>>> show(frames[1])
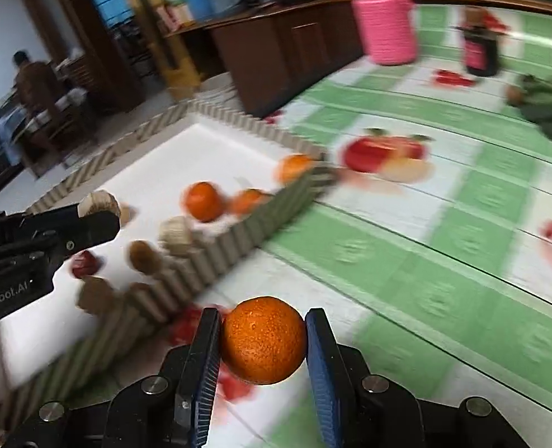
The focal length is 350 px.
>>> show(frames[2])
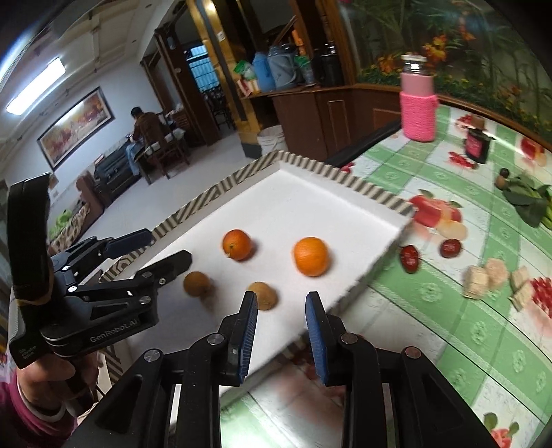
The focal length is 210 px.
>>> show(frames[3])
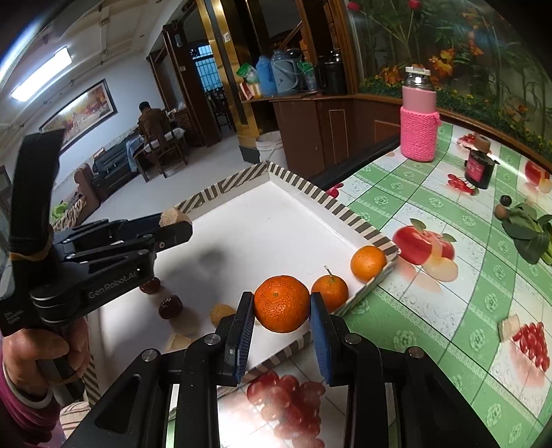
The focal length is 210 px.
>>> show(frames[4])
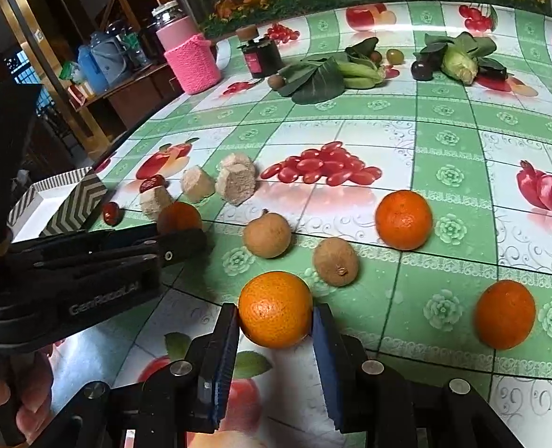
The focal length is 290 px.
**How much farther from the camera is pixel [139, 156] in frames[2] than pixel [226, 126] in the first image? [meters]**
2.257 m

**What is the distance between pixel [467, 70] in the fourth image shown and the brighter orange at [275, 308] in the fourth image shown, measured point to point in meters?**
0.330 m

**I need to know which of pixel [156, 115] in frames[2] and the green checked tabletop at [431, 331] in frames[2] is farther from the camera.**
pixel [156, 115] in frames[2]

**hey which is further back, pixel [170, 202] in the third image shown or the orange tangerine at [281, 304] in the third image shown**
pixel [170, 202] in the third image shown

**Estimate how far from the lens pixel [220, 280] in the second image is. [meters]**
0.215 m

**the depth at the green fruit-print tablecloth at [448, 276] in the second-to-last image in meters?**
0.169 m

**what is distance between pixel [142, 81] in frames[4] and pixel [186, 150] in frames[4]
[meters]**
1.312 m

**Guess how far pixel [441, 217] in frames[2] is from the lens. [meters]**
0.203 m

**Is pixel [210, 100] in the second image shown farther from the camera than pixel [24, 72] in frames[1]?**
yes

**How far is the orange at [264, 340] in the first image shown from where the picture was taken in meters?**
0.105 m

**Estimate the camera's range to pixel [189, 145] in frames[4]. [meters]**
0.331 m

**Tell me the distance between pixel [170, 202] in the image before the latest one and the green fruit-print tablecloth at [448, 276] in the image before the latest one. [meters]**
2.409 m

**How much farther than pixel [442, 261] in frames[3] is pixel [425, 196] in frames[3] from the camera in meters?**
0.076 m

